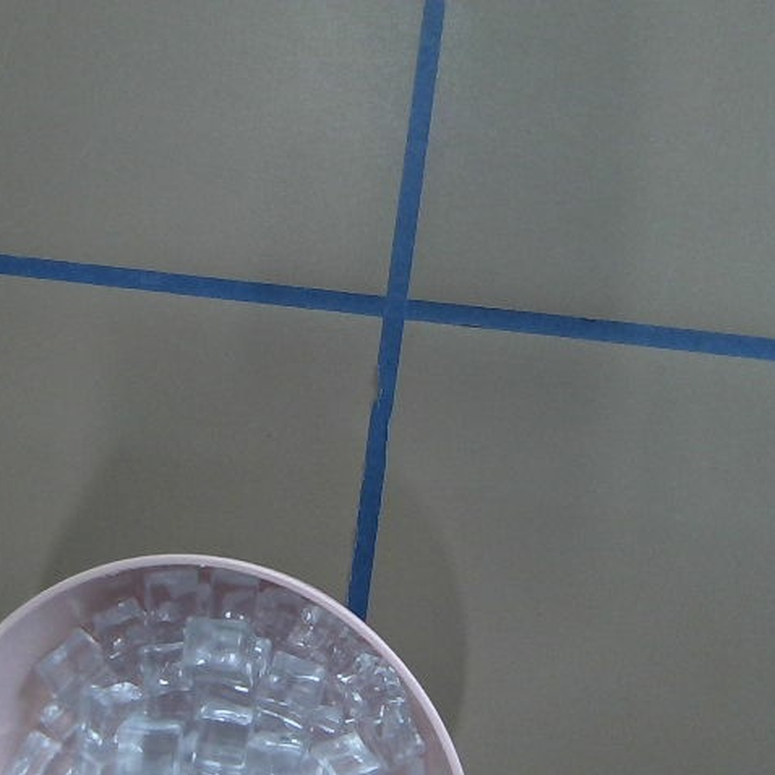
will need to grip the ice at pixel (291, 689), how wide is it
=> about 2.5 cm
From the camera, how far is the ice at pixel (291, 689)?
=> about 30.0 cm
